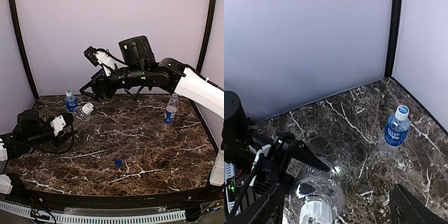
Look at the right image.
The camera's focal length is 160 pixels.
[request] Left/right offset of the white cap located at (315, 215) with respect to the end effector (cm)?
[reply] 2.0 cm to the left
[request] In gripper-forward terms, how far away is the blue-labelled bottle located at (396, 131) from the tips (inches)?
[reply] 10.0 in
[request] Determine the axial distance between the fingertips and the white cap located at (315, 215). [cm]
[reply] 1.1 cm
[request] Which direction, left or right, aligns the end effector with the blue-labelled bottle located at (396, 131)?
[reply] Right
